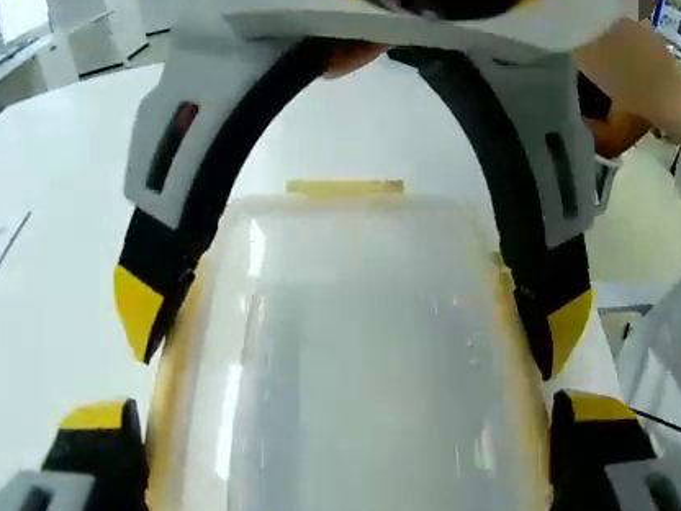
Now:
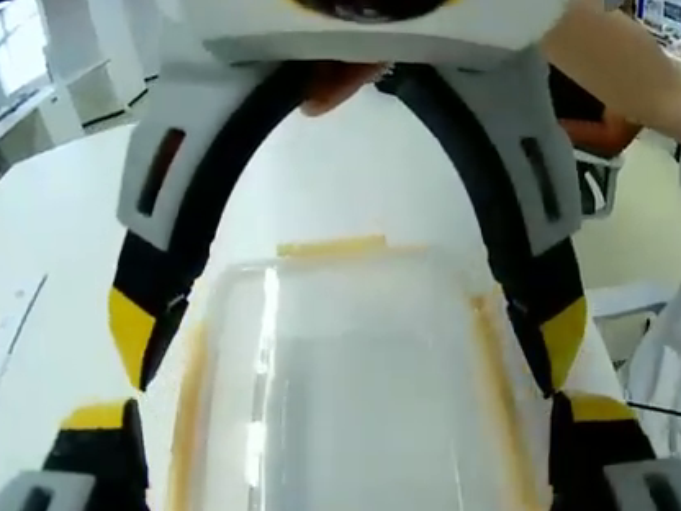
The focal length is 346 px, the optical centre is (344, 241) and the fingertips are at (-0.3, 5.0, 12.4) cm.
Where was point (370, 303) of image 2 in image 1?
[383, 252]
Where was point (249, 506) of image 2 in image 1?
[234, 472]
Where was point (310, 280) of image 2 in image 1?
[321, 222]
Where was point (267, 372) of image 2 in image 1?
[267, 320]
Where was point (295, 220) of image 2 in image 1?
[305, 163]
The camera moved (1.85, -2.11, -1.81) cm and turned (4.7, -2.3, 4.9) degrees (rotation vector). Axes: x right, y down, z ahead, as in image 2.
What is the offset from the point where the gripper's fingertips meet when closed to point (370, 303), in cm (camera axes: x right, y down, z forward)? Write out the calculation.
Same point in image 1: (383, 252)
Lens distortion: small
Corrected for the turn = (383, 252) rotated by (-4.7, 2.3, -4.9) degrees = (399, 277)
Parallax in x = 399 - 370 = 29 px
Pixels from centre = 399 - 344 = 55 px
Depth = (focal length * move right - pixels from centre * move ahead) / parallax = (346 * 1.85 - 55 * (-1.81)) / 29 = (640.1 - (-99.55)) / 29 = 739.65 / 29 = 25.5 cm
Right of the camera = (x - centre x) * depth / focal length = (370 - 344) * 25.5 / 346 = 1.9 cm
Down from the camera = (y - centre y) * depth / focal length = (303 - 241) * 25.5 / 346 = 4.6 cm
Offset = (right, down, depth) - fingertips = (1.9, 4.6, 25.5) - (-0.3, 5.0, 12.4) = (2.2, -0.4, 13.1) cm
Between the fingers? no
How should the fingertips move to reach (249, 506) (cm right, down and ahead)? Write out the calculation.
Same point in image 1: (234, 472)
Lens distortion: too large to triangulate
Depth ~ 15.1 cm
Right of the camera ~ -5.5 cm
Down from the camera ~ 15.4 cm
Offset = (right, down, depth) - fingertips = (-5.5, 15.4, 15.1) - (-0.3, 5.0, 12.4) = (-5.2, 10.4, 2.7) cm
Between the fingers? no
